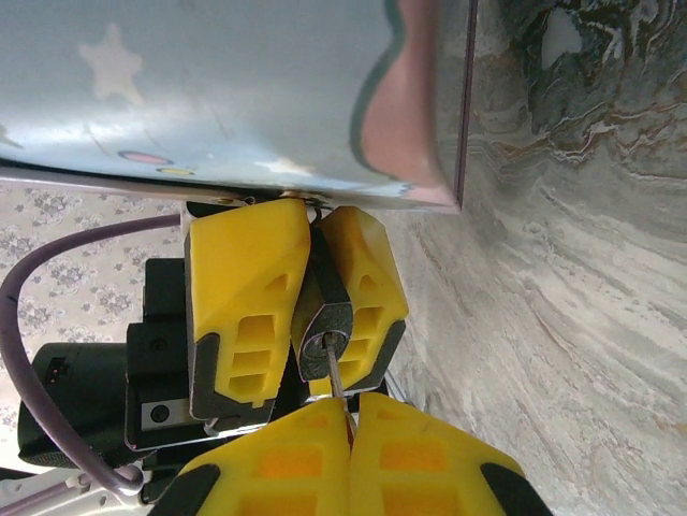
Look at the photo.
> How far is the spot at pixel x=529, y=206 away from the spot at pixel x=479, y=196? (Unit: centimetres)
4.9 centimetres
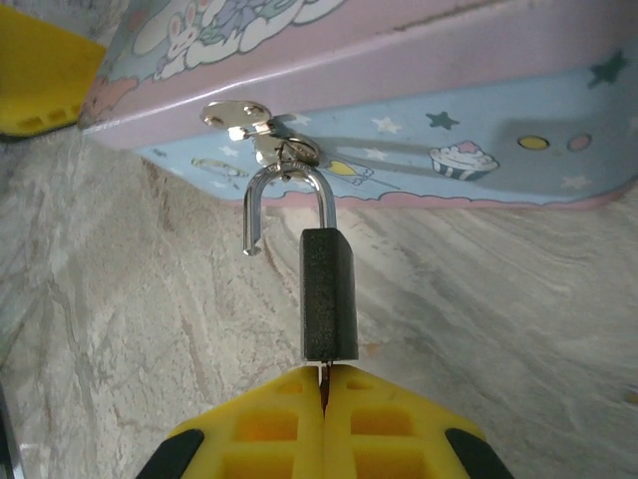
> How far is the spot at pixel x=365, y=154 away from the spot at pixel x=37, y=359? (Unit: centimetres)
28.5 centimetres
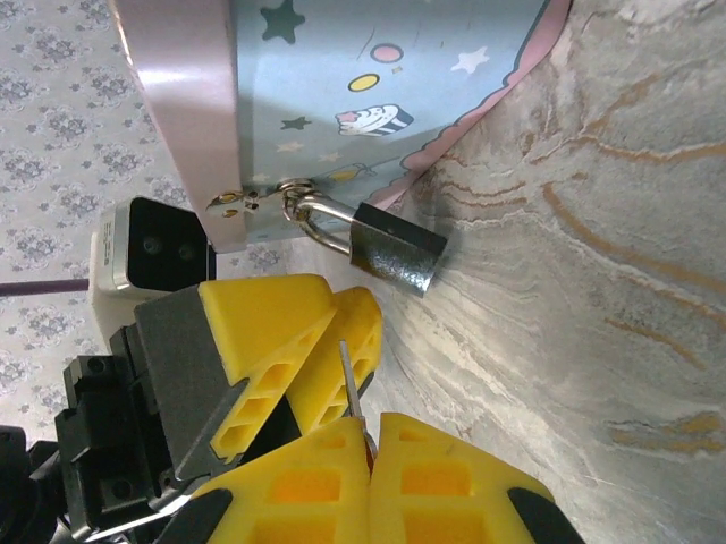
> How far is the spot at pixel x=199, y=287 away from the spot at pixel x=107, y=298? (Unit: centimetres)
8.0 centimetres
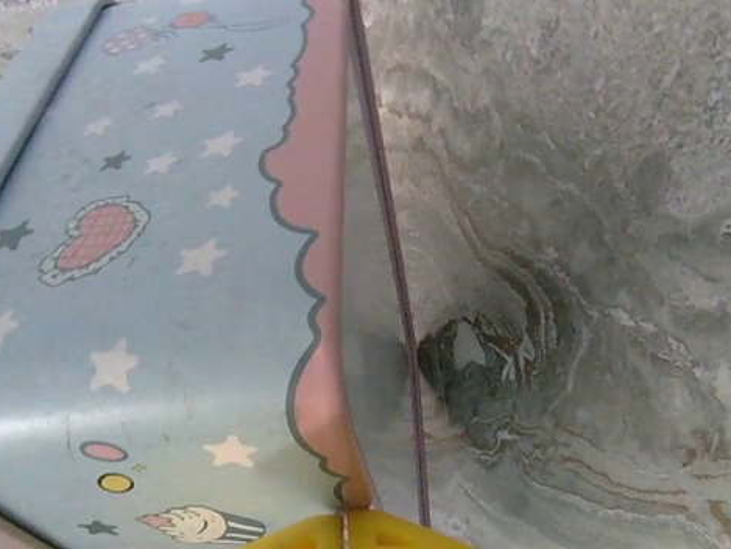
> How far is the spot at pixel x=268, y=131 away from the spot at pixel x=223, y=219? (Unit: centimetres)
2.0 centimetres
